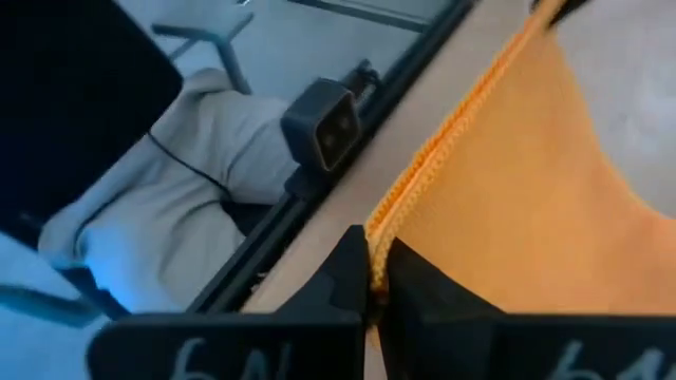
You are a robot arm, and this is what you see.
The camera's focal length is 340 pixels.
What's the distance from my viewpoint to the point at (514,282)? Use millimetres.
Close to 172mm.
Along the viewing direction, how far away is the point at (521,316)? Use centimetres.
Roughly 3.8cm.
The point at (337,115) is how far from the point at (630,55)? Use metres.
Looks like 0.225m.
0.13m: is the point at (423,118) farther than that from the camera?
yes
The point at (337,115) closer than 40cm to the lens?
yes
